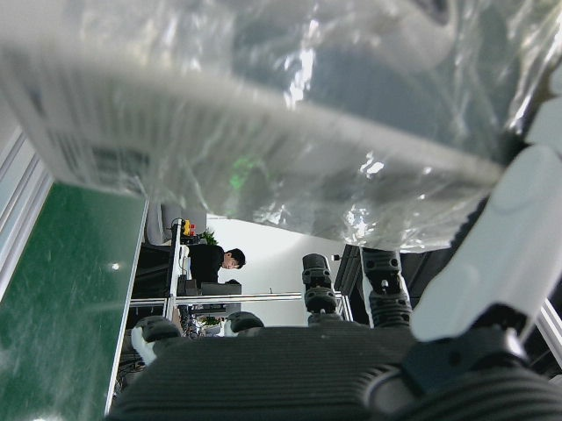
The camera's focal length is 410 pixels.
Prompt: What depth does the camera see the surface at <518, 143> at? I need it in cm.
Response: 11.3 cm.

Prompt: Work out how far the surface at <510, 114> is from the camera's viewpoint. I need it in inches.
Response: 4.3 in.

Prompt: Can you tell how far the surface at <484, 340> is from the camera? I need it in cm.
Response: 7.5 cm.

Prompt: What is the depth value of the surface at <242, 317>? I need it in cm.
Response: 21.1 cm.

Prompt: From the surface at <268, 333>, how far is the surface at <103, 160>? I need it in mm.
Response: 93 mm.

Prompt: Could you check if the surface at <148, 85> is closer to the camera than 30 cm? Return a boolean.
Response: True

